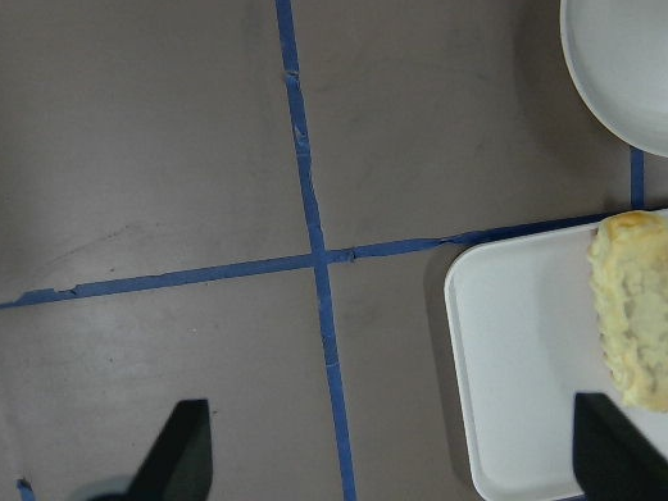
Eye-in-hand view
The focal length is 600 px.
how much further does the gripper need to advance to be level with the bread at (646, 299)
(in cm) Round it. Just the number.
24
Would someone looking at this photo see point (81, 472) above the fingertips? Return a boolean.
False
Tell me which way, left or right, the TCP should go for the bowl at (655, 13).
right
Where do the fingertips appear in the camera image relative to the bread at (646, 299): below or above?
Below
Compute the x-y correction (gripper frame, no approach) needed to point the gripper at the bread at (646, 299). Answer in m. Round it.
right by 0.19, down by 0.04
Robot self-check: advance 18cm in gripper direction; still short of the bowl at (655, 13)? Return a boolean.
True
